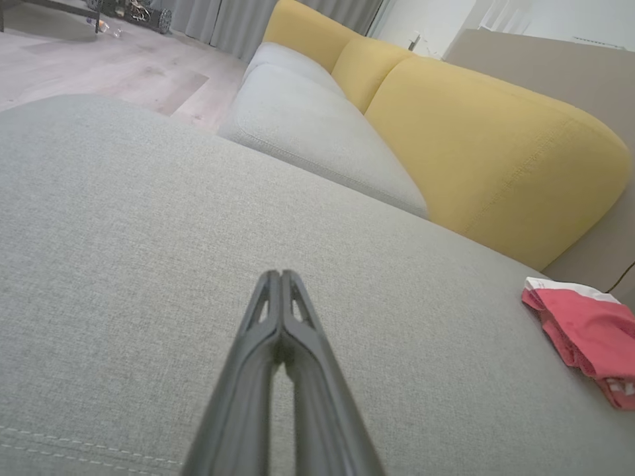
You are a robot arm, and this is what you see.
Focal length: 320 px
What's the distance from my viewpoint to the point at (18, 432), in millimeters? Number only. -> 143
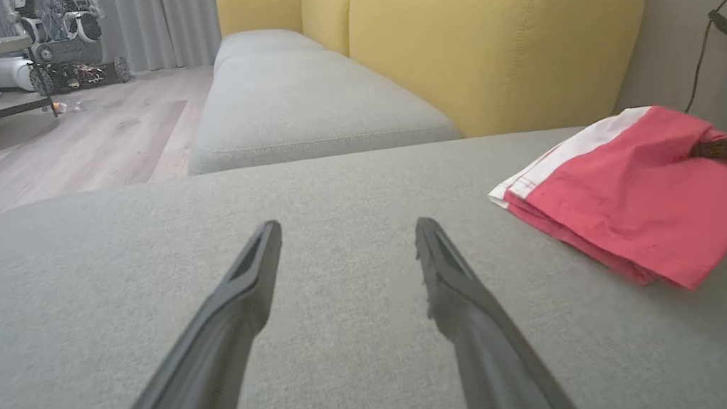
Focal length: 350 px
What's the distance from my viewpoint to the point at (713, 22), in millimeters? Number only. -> 583
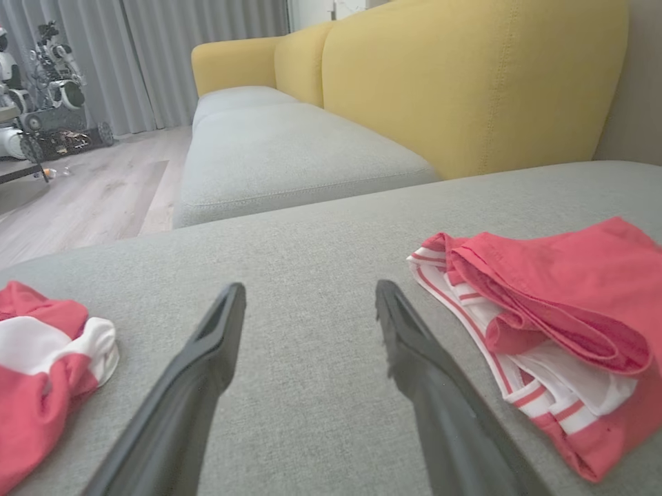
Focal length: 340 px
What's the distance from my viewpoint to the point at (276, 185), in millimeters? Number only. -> 654
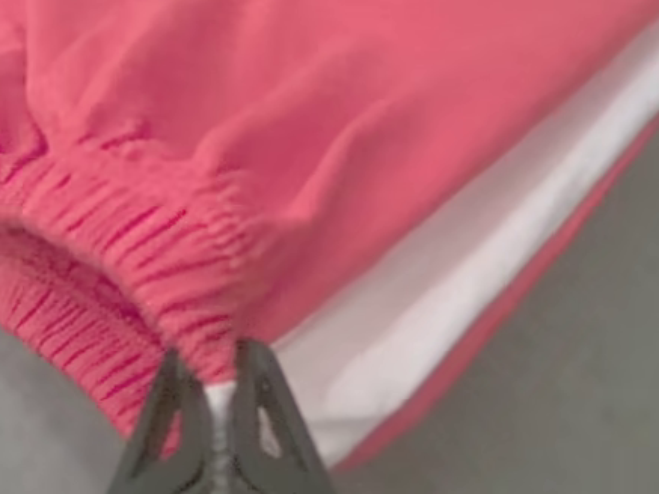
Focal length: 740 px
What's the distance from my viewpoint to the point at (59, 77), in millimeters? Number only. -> 177
